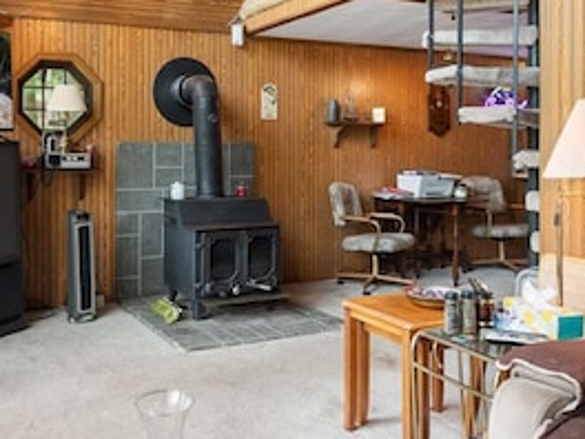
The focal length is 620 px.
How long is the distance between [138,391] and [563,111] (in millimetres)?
2340

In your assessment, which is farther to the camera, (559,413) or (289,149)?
(289,149)

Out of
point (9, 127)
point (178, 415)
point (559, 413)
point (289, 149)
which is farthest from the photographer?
point (289, 149)

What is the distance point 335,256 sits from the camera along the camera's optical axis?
6.12 meters

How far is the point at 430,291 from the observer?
2797 mm

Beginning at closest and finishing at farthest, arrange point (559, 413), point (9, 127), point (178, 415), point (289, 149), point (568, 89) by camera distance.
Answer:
point (178, 415), point (559, 413), point (568, 89), point (9, 127), point (289, 149)

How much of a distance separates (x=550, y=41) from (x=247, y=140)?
3.09m

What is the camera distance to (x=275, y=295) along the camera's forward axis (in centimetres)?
481

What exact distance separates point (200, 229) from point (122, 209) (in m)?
0.90

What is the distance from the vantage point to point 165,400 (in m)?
1.03

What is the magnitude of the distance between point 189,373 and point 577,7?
256 cm

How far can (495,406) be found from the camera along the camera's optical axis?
6.37 feet

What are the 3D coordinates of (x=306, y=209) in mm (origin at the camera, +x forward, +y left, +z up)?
(5937, -96, 115)

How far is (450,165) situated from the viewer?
271 inches

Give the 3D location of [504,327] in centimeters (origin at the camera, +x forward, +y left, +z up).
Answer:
(233, -71, -36)

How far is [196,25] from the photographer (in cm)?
510

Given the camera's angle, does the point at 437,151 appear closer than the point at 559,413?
No

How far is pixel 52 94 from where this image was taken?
453cm

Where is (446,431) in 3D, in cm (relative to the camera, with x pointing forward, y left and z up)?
(291, -63, -89)

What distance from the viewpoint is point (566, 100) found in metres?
2.77

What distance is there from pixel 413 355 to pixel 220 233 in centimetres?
246

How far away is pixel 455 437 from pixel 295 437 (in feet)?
2.22

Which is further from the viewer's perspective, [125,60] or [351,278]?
[351,278]
